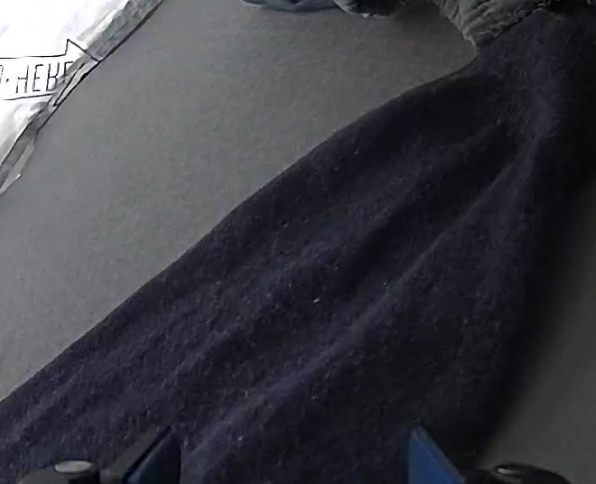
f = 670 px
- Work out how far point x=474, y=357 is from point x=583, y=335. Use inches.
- 1.3 inches
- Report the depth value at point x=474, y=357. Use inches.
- 6.4 inches
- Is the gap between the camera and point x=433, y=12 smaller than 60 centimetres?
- yes
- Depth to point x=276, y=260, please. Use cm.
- 21.3 centimetres
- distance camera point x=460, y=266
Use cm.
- 17.4 centimetres
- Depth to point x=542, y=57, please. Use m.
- 0.213 metres
